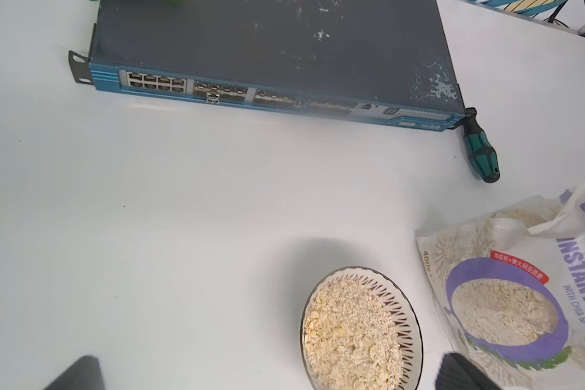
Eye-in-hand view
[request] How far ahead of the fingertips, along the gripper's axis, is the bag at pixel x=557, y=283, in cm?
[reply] Around 14.4 cm forward.
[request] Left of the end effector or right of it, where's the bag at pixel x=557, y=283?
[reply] Looks like right.
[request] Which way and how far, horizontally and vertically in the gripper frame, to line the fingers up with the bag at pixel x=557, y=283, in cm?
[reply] Shift 22.8 cm right and 10.9 cm down.
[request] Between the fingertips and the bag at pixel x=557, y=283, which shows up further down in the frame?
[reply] The fingertips are further down in the frame.
